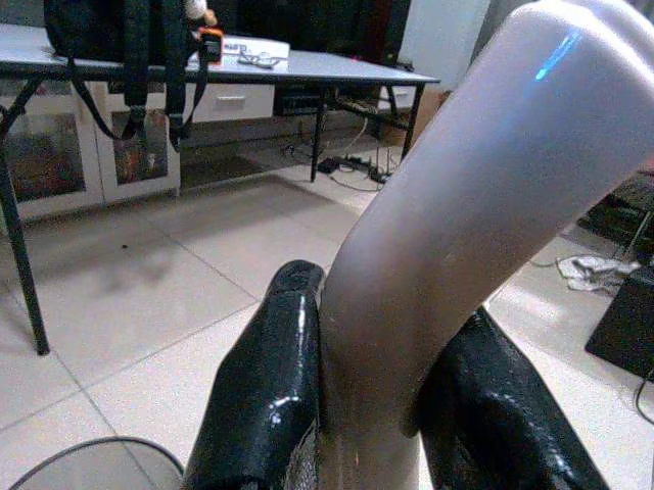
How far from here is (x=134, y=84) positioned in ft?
2.59

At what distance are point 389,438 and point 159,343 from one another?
43.40 inches

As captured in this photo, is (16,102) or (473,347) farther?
(16,102)

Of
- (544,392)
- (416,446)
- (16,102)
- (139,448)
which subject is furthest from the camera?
(16,102)

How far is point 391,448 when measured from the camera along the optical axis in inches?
2.94

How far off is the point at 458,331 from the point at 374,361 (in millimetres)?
14

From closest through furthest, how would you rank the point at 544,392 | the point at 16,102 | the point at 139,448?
the point at 544,392 → the point at 139,448 → the point at 16,102

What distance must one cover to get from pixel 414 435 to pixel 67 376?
1.10 m

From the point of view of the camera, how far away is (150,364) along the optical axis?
1.00m

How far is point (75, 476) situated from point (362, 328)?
27.63 inches

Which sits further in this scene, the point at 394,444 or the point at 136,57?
the point at 136,57

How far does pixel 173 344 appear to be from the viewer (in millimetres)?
1065

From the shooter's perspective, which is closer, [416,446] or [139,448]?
[416,446]

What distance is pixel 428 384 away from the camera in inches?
2.55

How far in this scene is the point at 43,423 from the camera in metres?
0.85

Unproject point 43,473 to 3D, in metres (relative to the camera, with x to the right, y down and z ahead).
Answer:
(-0.372, 0.303, 0.547)

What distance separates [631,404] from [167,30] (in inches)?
55.35

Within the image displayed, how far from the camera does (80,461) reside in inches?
22.68

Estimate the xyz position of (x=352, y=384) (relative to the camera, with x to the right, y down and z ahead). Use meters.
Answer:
(0.004, 0.023, 0.067)

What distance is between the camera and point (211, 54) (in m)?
1.01

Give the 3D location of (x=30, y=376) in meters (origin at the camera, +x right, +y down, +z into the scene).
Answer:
(-0.669, 0.301, 0.934)

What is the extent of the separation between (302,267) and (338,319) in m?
0.02

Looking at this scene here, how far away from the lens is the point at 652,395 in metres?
1.11
